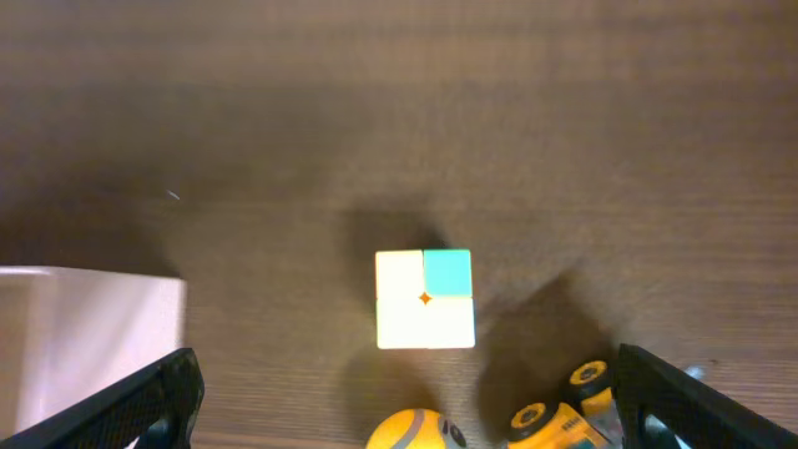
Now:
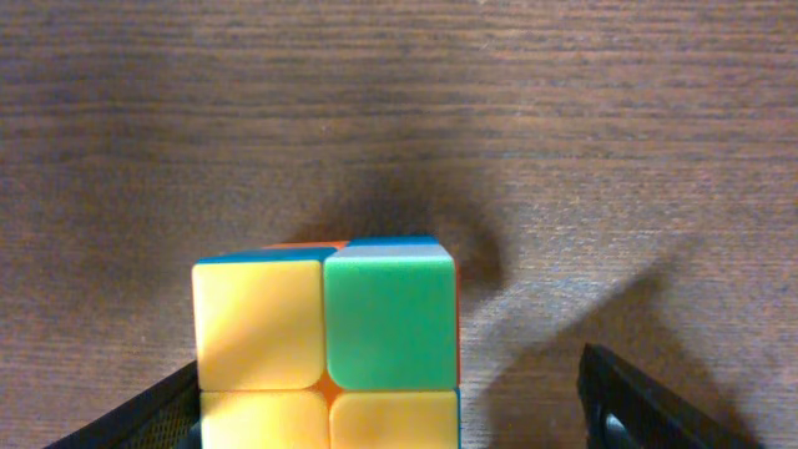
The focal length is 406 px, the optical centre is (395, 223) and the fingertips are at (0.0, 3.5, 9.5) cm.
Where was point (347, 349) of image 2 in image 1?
[432, 282]
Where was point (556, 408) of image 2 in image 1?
[522, 342]
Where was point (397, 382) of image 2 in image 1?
[450, 294]
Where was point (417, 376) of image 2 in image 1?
[457, 292]
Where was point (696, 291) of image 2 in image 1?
[585, 285]
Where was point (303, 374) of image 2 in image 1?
[416, 292]
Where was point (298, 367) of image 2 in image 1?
[415, 289]
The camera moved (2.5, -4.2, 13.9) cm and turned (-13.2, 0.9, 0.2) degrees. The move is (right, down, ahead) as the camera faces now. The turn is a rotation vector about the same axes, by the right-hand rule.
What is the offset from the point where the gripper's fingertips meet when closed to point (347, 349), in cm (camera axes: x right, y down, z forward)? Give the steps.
In image 1: (432, 282)
Lens distortion: small
Without the rotation = (432, 282) rotated by (13.2, -0.9, -0.2) degrees = (425, 188)
Disparity in y = 188 - 349 = -161 px
Pixels from centre = 188 - 223 = -35 px
Depth = (focal length * move down - pixels from centre * move ahead) / disparity = (406 * (-4.2) - (-35) * 13.9) / (-161) = (-1705.2 - (-486.5)) / (-161) = -1218.7 / (-161) = 7.6 cm
Right of the camera = (x - centre x) * depth / focal length = (347 - 395) * 7.6 / 406 = -0.9 cm
Down from the camera = (y - centre y) * depth / focal length = (349 - 223) * 7.6 / 406 = 2.4 cm
Offset = (right, down, depth) - fingertips = (-0.9, 2.4, 7.6) - (0.0, 3.5, 9.5) = (-0.9, -1.1, -1.9) cm
If I closed now, would that point be between the fingertips? maybe
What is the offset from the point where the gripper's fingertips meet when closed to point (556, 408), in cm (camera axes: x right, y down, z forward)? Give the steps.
In image 1: (522, 342)
Lens distortion: small
Without the rotation = (522, 342) rotated by (13.2, -0.9, -0.2) degrees = (510, 245)
Disparity in y = 245 - 408 = -163 px
Pixels from centre = 245 - 223 = 22 px
Depth = (focal length * move down - pixels from centre * move ahead) / disparity = (406 * (-4.2) - 22 * 13.9) / (-163) = (-1705.2 - 305.8) / (-163) = -2011 / (-163) = 12.3 cm
Right of the camera = (x - centre x) * depth / focal length = (556 - 395) * 12.3 / 406 = 4.9 cm
Down from the camera = (y - centre y) * depth / focal length = (408 - 223) * 12.3 / 406 = 5.6 cm
Offset = (right, down, depth) - fingertips = (4.9, 5.6, 12.3) - (0.0, 3.5, 9.5) = (4.9, 2.1, 2.8) cm
If I closed now, would that point be between the fingertips? no
